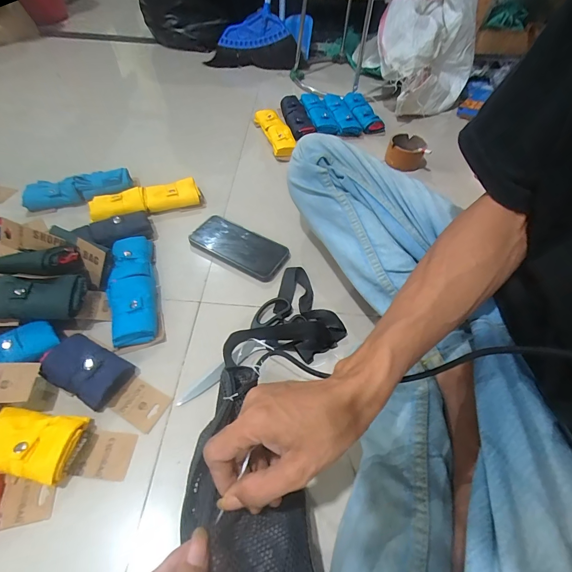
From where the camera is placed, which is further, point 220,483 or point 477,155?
point 477,155

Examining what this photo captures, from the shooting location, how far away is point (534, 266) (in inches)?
12.42

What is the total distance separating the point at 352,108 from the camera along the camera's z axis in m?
0.878

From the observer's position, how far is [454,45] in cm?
89.3

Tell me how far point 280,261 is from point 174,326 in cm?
19.4

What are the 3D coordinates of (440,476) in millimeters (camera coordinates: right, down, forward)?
(138, 169, 307)

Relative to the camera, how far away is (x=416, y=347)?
0.919ft

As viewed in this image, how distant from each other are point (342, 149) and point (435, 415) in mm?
370

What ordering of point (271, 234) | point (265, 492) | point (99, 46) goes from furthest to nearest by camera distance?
1. point (99, 46)
2. point (271, 234)
3. point (265, 492)

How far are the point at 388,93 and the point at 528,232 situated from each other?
958 millimetres

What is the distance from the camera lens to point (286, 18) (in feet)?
4.252

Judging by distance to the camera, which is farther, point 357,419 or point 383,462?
point 383,462

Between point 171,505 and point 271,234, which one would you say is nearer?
point 171,505

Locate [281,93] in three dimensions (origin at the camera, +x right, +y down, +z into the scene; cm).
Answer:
(-1.5, -70.9, 113.8)

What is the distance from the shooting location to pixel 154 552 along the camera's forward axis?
32.5cm

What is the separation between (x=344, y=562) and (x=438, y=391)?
0.176 m

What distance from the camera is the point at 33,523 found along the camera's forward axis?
0.334 m

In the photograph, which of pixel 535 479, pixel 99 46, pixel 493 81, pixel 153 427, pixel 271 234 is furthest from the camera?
pixel 99 46

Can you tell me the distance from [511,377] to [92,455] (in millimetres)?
442

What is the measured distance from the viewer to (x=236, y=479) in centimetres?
25.4

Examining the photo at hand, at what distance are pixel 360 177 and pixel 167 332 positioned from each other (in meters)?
0.356

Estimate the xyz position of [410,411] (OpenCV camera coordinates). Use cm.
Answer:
(13.0, 12.8, 35.0)

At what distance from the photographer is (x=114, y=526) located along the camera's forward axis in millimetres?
339
